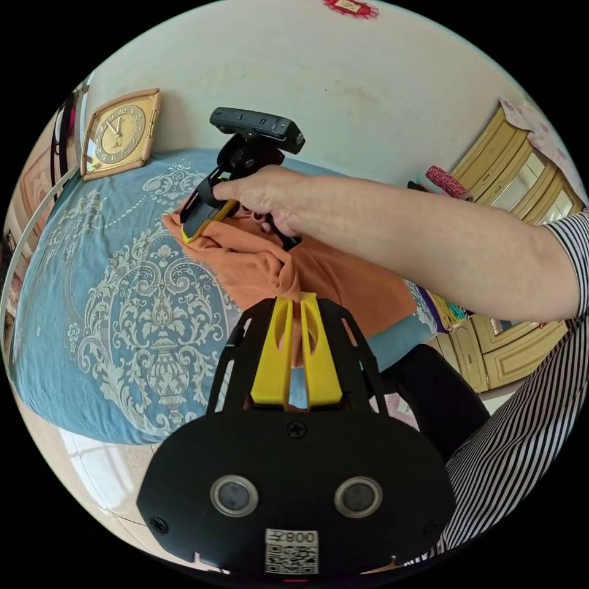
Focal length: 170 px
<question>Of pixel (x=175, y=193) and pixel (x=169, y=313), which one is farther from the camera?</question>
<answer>pixel (x=175, y=193)</answer>
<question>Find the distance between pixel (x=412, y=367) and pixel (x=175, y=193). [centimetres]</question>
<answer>83.9 centimetres</answer>
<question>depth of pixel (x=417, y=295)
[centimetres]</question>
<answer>52.1 centimetres</answer>
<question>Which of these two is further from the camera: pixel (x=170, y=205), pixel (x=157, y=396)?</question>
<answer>pixel (x=170, y=205)</answer>
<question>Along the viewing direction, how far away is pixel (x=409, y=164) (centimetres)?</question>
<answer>86.2 centimetres</answer>
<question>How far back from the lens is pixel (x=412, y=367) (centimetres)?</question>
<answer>38.6 centimetres</answer>
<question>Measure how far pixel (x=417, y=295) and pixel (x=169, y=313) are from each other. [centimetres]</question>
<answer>70.4 centimetres</answer>
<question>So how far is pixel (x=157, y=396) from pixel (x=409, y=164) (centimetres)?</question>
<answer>169.2 centimetres</answer>
